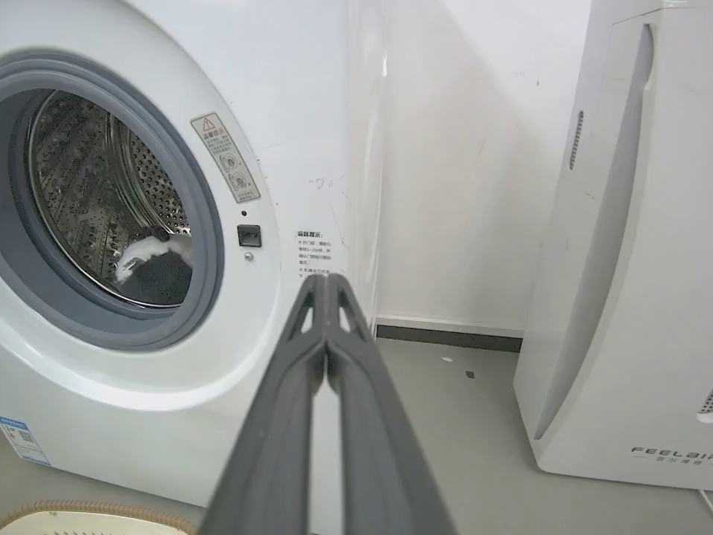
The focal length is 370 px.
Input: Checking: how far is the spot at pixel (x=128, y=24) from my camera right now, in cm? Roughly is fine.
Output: Approximately 27 cm.
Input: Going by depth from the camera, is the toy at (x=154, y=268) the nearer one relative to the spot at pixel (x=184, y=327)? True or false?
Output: false
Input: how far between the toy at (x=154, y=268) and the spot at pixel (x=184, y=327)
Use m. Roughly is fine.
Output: Best guess: 0.16 m.
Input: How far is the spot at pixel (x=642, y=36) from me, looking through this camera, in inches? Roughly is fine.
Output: Somewhere near 15 in.
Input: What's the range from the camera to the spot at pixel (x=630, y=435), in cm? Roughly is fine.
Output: Around 58 cm.
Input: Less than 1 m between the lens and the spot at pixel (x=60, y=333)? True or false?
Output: true
